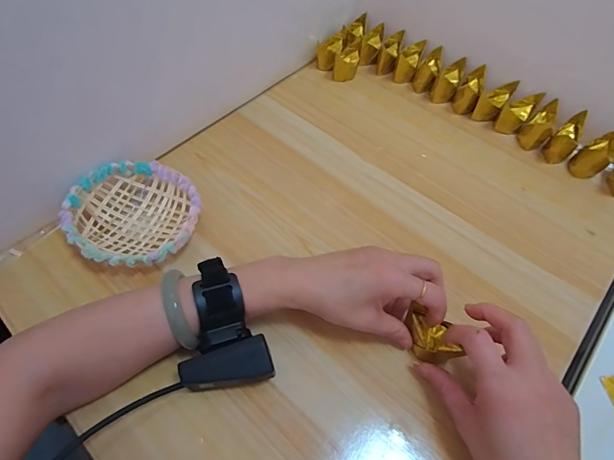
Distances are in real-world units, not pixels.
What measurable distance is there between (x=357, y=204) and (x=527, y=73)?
0.319 meters

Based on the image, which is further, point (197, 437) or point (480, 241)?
point (480, 241)

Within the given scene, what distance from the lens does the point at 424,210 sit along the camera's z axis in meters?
0.434

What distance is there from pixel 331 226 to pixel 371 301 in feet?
0.416

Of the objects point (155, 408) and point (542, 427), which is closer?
point (542, 427)

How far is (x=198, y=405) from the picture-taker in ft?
0.982

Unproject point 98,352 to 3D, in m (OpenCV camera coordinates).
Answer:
(-0.148, 0.087, 0.259)

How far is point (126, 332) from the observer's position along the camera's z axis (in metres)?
0.269

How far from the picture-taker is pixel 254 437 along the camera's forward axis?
0.290 m

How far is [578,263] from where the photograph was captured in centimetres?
40.6

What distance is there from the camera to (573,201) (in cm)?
46.7

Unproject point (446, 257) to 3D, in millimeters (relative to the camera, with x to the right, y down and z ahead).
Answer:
(143, 28, 404)

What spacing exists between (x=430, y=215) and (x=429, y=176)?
0.185ft

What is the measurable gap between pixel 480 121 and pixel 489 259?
0.712 feet

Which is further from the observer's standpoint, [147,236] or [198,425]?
[147,236]

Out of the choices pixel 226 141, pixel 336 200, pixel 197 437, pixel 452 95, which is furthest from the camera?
pixel 452 95

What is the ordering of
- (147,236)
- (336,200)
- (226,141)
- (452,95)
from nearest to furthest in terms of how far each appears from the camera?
(147,236), (336,200), (226,141), (452,95)

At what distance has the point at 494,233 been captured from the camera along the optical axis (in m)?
0.423

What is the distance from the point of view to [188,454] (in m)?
0.279

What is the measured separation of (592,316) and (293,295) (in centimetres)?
29.0

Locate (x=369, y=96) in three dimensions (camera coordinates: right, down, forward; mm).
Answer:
(88, -190, 547)

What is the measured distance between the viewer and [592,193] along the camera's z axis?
47.2cm

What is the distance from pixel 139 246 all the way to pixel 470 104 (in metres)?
0.449
